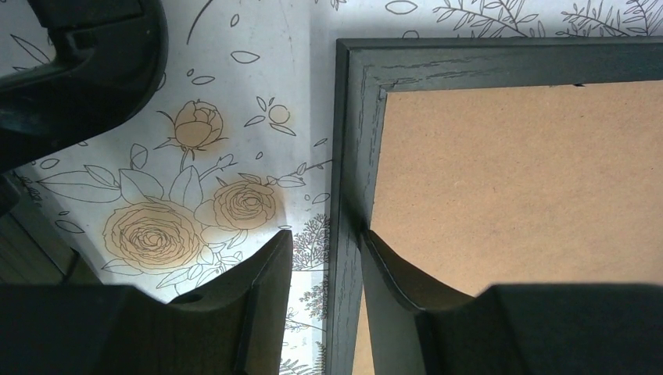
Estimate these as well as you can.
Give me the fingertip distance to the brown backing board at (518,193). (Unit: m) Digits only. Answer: 0.101
